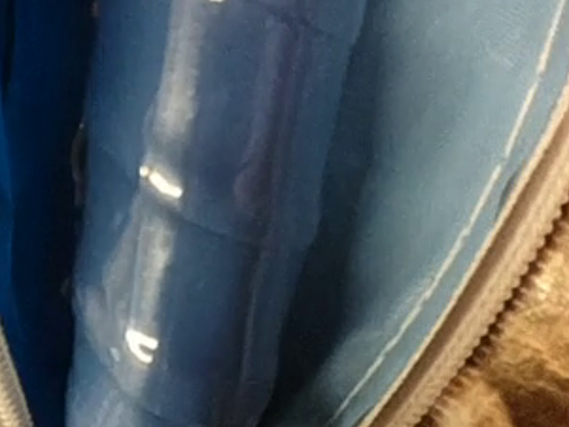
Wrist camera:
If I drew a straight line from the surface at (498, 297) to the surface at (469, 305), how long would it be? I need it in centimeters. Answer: 0.3
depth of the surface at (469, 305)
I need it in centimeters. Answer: 6.9
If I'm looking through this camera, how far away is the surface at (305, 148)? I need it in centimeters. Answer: 6.2
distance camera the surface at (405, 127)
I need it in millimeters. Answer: 69
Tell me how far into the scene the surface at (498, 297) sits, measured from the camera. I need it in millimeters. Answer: 68
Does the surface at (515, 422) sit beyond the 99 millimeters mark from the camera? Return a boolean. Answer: False
